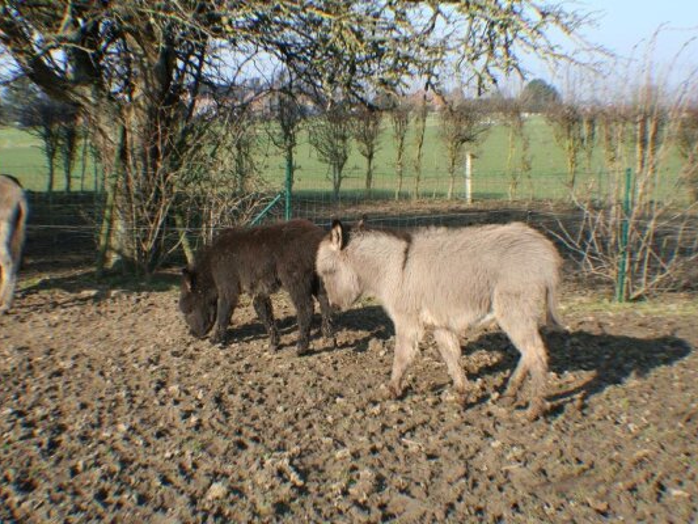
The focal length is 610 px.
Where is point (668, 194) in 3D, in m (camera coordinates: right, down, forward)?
(4.53, -0.96, 8.76)

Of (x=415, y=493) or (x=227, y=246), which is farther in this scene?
(x=227, y=246)

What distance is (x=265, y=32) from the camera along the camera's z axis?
9082 mm

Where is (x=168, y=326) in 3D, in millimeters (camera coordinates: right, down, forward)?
(-2187, 784, 7421)

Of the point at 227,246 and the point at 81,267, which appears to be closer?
the point at 227,246

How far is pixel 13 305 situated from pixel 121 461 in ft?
16.3

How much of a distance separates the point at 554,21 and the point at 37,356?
745 cm

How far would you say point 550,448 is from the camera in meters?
4.48

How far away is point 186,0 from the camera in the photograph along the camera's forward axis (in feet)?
26.7

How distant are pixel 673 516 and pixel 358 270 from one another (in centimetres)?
302

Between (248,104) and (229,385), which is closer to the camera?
(229,385)

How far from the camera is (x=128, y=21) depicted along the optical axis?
8.75m

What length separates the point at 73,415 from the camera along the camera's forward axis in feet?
15.7

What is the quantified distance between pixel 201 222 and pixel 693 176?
9032 millimetres

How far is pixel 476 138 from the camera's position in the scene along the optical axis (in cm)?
2334

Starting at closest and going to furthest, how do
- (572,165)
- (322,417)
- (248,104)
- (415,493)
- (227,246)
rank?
(415,493) < (322,417) < (227,246) < (248,104) < (572,165)

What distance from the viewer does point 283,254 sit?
22.0ft

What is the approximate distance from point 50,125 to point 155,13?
14.6m

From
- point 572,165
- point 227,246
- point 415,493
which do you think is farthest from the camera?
point 572,165

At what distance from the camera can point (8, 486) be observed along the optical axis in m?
3.72

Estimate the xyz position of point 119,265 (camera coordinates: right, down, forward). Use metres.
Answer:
(-3.65, 0.05, 9.75)

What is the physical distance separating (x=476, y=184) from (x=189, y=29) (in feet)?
67.6

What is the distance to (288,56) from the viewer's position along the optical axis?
9796mm
